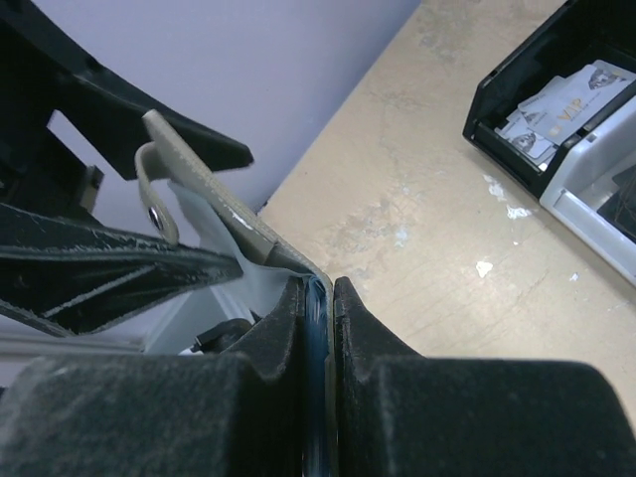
Checking: how far is pixel (211,182) from my camera right now in inches? Digits only. Answer: 5
In terms of depth, which comes first from the camera: pixel (47,351) or pixel (50,311)? Answer: pixel (50,311)
Is pixel (189,88) more in the foreground than pixel (321,293)? Answer: No
